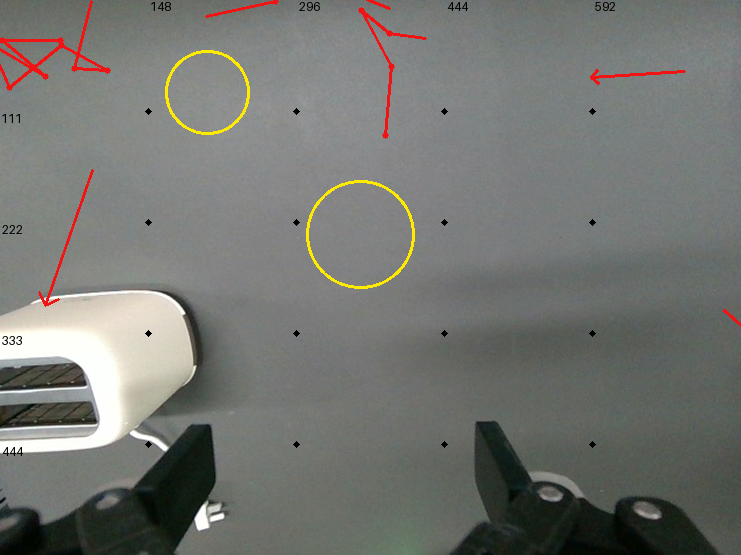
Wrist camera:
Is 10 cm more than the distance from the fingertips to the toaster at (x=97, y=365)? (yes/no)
no
